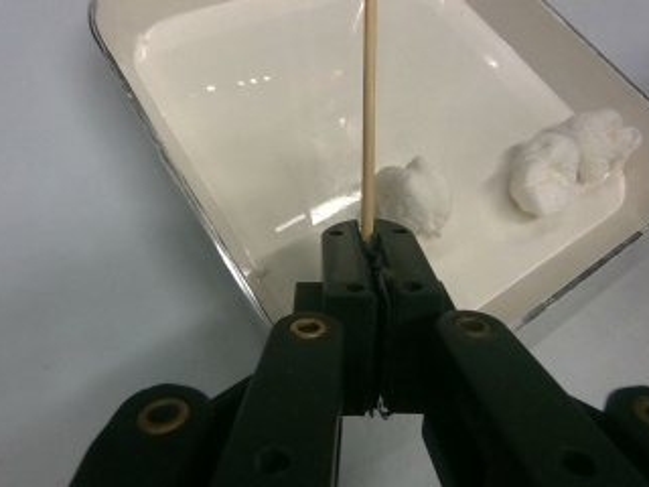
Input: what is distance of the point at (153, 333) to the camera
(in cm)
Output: I'd estimate 11 cm.
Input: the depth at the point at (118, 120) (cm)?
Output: Depth: 13 cm.
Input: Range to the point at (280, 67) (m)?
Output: I'd estimate 0.15 m.
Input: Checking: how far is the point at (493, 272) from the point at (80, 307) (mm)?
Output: They're about 113 mm apart.
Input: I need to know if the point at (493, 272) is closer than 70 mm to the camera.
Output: nope
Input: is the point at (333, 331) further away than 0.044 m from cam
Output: yep
